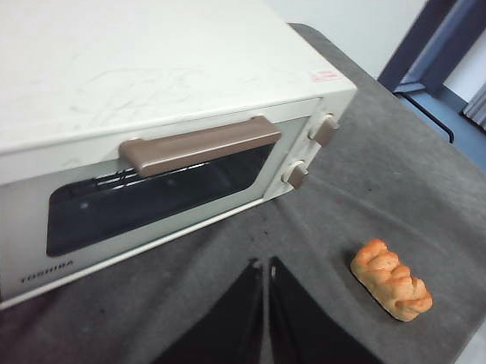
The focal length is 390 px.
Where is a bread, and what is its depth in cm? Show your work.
Position in the image: (402, 294)
Endpoints: (375, 298), (406, 267)
Size in pixels = √((406 − 375)² + (298 − 267)²) = 44 px
Actual size ≈ 5.5 cm
Distance from the camera = focal length × actual size / size in pixels = 390 × 5.5 / 44 = 48.8 cm
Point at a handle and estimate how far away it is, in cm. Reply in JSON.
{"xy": [156, 156], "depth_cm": 26.1}
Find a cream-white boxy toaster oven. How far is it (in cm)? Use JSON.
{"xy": [154, 109], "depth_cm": 27.5}
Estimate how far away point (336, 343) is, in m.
0.075
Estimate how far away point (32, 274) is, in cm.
31.3
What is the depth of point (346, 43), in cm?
131.4
